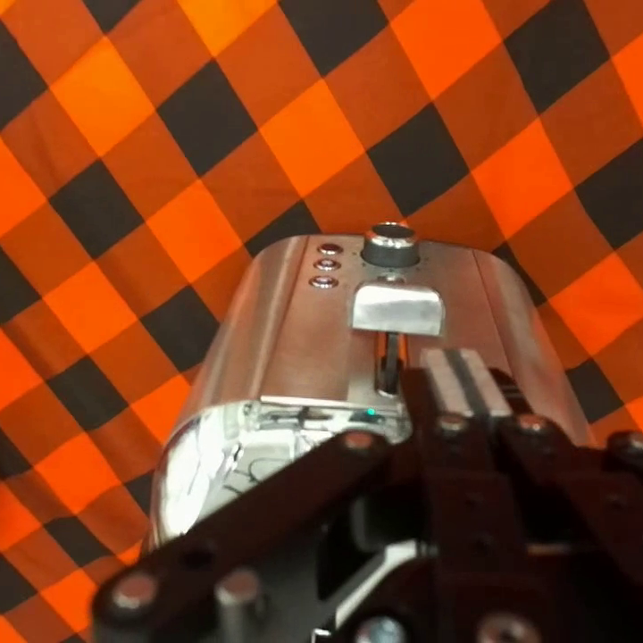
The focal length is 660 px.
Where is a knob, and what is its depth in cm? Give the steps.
Location: (388, 251)
Edge pixels: (363, 245), (416, 245)
Size in pixels = 416 - 363 = 53 px
True size ≈ 2.3 cm
Depth = focal length · true size / size in pixels = 660 · 2.3 / 53 = 28.6 cm
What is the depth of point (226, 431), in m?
0.191
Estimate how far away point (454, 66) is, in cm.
30.8
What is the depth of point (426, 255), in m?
0.298
